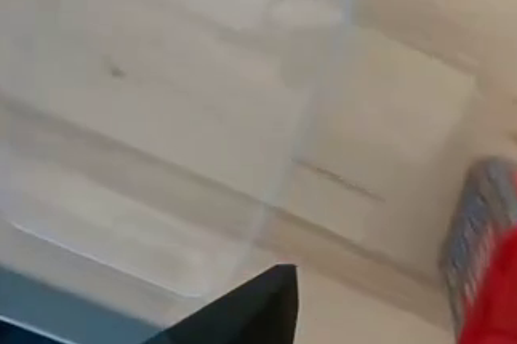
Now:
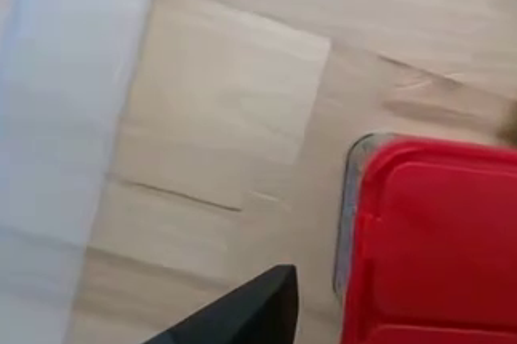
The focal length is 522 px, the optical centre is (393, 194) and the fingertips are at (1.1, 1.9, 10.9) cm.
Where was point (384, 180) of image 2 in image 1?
[512, 251]
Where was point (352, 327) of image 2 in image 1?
[469, 337]
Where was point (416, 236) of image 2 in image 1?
out of view
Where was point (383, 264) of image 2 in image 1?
[497, 303]
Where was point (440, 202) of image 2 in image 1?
out of view
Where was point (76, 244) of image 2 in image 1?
[263, 201]
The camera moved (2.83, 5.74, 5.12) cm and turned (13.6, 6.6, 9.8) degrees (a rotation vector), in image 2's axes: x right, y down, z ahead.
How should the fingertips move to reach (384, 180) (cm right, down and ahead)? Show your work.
Same point in image 1: (512, 251)
Lens distortion: small
Corrected for the turn = (512, 251) rotated by (-13.6, -6.6, -9.8) degrees = (474, 362)
Disparity in y = 362 - 180 = 182 px
Pixels from centre = 362 - 194 = 168 px
Depth = (focal length × move down - pixels from centre × move ahead) / disparity = (522 × 5.74 - 168 × 5.12) / 182 = (2996.28 - 860.16) / 182 = 2136.12 / 182 = 11.7 cm
Right of the camera = (x - centre x) × depth / focal length = (384 - 393) × 11.7 / 522 = -0.2 cm
Down from the camera = (y - centre y) × depth / focal length = (180 - 194) × 11.7 / 522 = -0.3 cm
From the fingertips = (right, down, depth) - fingertips = (-0.2, -0.3, 11.7) - (1.1, 1.9, 10.9) = (-1.3, -2.2, 0.8) cm
Between the fingers? no
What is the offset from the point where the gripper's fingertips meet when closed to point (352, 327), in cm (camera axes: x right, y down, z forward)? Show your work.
Same point in image 1: (469, 337)
Lens distortion: small
Corrected for the turn = (469, 337) rotated by (-13.6, -6.6, -9.8) degrees = (449, 467)
Disparity in y = 467 - 327 = 140 px
Pixels from centre = 467 - 194 = 273 px
Depth = (focal length × move down - pixels from centre × move ahead) / disparity = (522 × 5.74 - 273 × 5.12) / 140 = (2996.28 - 1397.76) / 140 = 1598.52 / 140 = 11.4 cm
Right of the camera = (x - centre x) × depth / focal length = (352 - 393) × 11.4 / 522 = -0.9 cm
Down from the camera = (y - centre y) × depth / focal length = (327 - 194) × 11.4 / 522 = 2.9 cm
From the fingertips = (right, down, depth) - fingertips = (-0.9, 2.9, 11.4) - (1.1, 1.9, 10.9) = (-2.0, 1.0, 0.5) cm
Between the fingers? maybe
